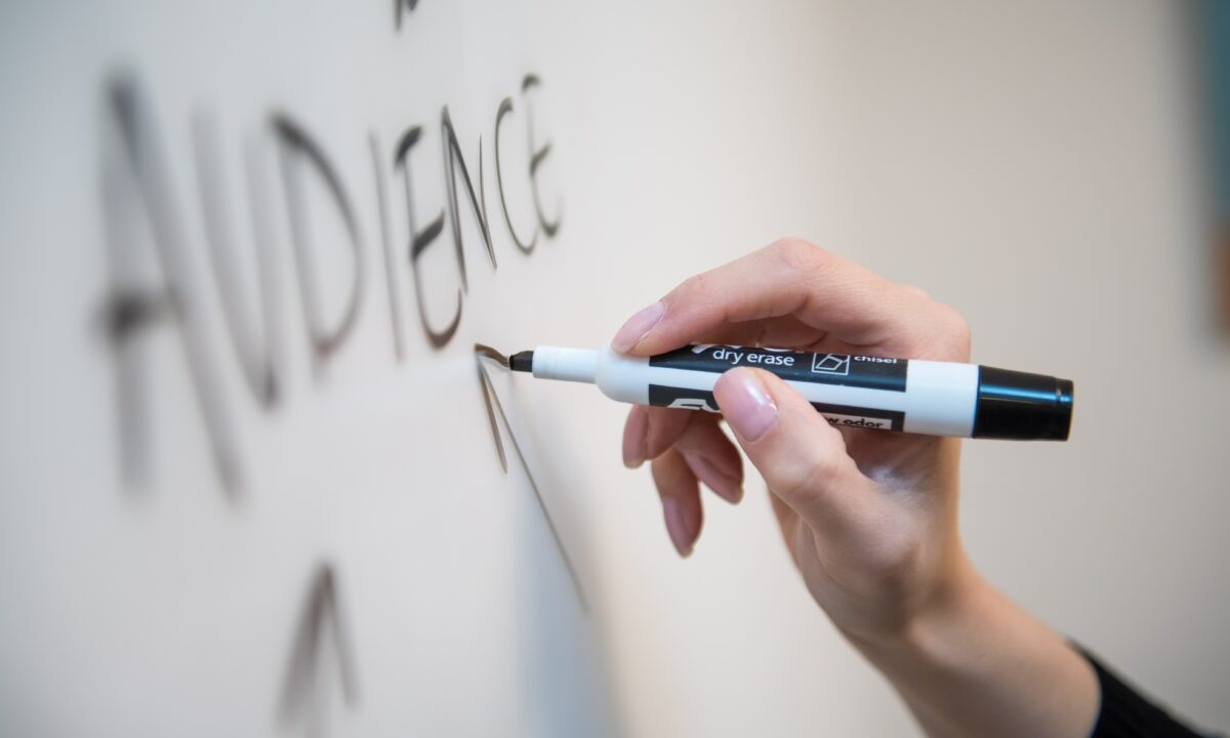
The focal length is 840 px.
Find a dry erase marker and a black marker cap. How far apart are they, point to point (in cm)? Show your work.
Dry erase marker: at (834, 388), depth ≈ 20.0 cm
Black marker cap: at (1022, 406), depth ≈ 19.5 cm
Offset in the image plane ≈ 4.3 cm
Depth offset = 20.0 - 19.5 = 0.5 cm
Distance = √(offset in the image plane² + depth offset²) = √(4.3² + 0.5²) = 4.3 cm
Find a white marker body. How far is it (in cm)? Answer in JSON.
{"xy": [920, 394], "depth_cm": 19.6}
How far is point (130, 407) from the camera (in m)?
0.13
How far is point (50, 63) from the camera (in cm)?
11.9
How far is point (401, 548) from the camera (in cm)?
17.4
